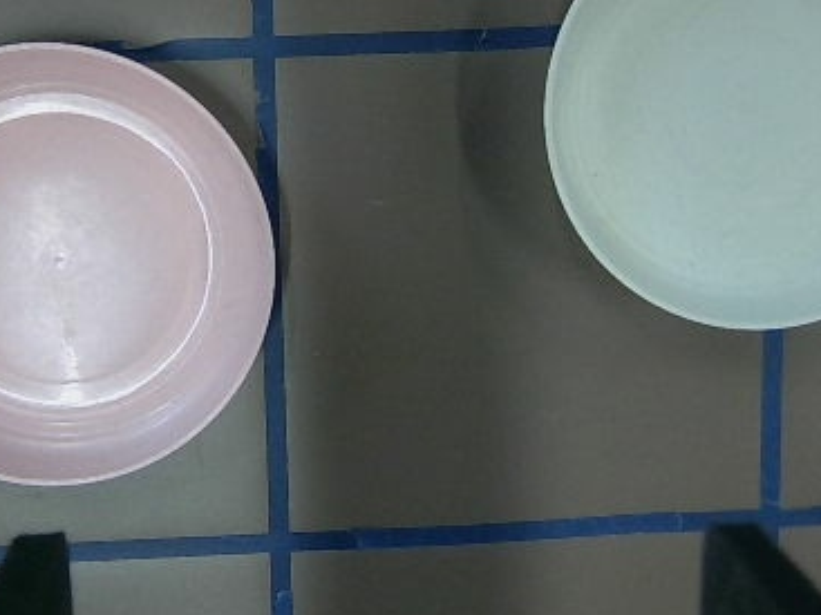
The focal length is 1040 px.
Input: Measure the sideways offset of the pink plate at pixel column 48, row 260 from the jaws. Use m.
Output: 0.134 metres left
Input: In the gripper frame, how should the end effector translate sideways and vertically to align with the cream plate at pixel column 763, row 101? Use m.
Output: 0.202 metres right, then 0.057 metres up
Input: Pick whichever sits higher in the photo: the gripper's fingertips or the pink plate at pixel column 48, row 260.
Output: the pink plate at pixel column 48, row 260
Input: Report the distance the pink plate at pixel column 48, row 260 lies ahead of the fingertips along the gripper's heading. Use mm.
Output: 331 millimetres
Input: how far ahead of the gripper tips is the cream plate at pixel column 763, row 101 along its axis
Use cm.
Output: 33.4 centimetres
